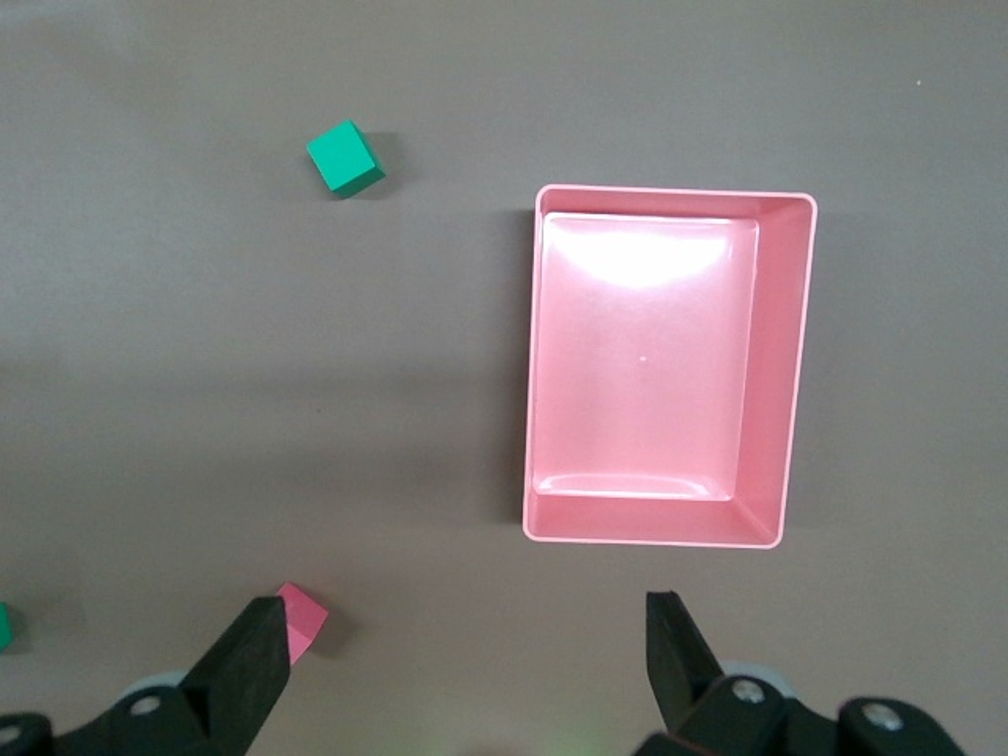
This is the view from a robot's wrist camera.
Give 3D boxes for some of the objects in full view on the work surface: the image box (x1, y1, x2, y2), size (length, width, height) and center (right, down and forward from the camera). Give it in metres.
green cube: [307, 120, 386, 198]; [0.054, 0.054, 0.045]; [-0.149, -0.210, 0.592] m
pink plastic tray: [524, 186, 816, 548]; [0.328, 0.240, 0.086]; [0.147, -0.009, 0.594] m

